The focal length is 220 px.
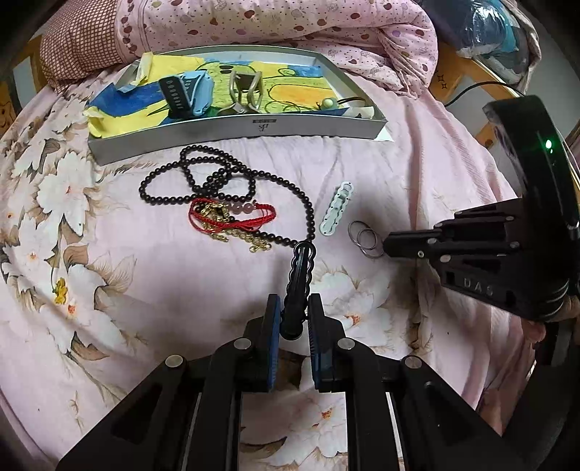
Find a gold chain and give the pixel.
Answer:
[246, 237]

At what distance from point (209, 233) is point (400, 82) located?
51.0 centimetres

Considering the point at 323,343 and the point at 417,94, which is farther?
the point at 417,94

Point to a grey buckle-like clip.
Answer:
(244, 91)

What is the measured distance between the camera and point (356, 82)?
355 millimetres

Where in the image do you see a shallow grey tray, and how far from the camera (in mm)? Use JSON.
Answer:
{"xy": [232, 132], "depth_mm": 195}

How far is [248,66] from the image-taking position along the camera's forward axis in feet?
0.940

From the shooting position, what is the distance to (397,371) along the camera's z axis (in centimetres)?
6.2

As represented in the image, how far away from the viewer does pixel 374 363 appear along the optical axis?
0.061 metres

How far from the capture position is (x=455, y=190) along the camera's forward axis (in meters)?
0.249

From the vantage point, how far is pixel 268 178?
188 mm

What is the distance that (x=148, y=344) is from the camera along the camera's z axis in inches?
4.21

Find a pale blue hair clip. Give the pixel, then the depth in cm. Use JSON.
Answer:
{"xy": [335, 210], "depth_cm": 19.1}

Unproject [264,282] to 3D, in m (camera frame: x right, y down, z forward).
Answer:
(-0.019, 0.026, 0.150)

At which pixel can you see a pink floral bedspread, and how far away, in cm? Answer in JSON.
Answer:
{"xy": [417, 174], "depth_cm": 24.6}

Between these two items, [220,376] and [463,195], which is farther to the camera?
[463,195]

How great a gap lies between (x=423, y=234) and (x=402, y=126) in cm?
25.5

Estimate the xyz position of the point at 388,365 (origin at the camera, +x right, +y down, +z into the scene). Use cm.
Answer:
(3.4, 4.3, 6.5)

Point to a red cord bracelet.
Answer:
(235, 216)

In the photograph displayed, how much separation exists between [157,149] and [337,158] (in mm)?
186

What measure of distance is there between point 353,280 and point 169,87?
20.8 centimetres

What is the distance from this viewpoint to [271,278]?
15.3cm

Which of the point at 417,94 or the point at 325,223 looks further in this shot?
the point at 417,94
